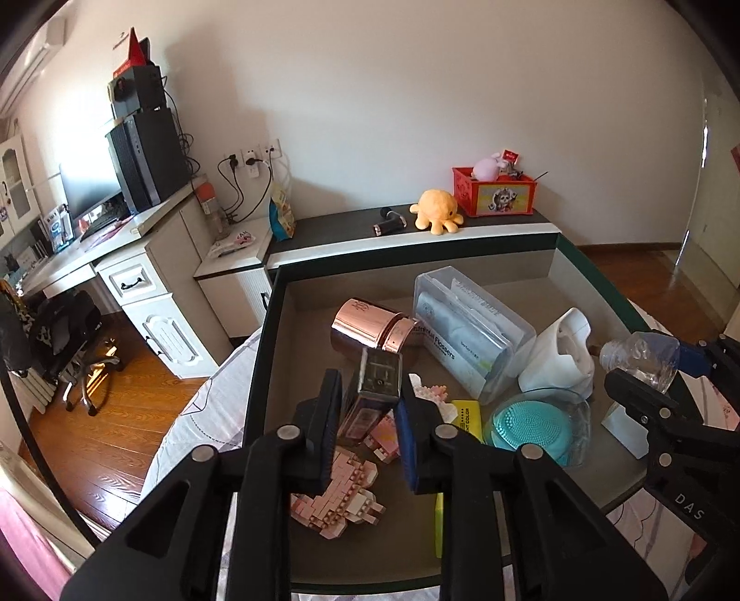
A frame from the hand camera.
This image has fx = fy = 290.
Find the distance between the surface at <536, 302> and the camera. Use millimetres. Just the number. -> 240
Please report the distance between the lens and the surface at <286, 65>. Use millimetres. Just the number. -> 783
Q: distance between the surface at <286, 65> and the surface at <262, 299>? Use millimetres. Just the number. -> 942
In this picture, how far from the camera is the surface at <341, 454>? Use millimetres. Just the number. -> 137
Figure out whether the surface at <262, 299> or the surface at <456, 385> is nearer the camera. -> surface at <456, 385>
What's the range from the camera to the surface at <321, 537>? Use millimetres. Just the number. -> 118
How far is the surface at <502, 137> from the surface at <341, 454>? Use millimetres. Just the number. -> 1379
